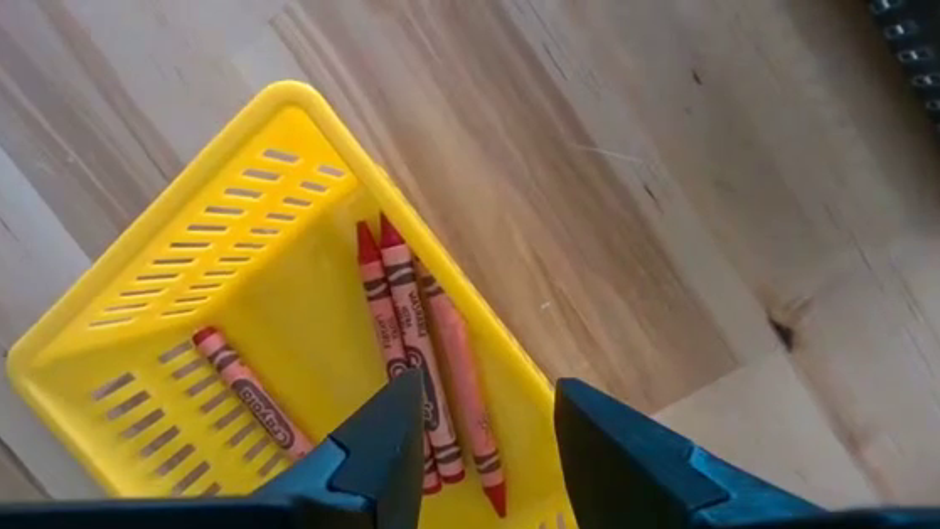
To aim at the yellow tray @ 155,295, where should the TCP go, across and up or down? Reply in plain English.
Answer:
9.4 cm to the left and 0.4 cm up, roughly.
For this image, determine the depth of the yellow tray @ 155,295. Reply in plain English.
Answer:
Around 15.4 cm.
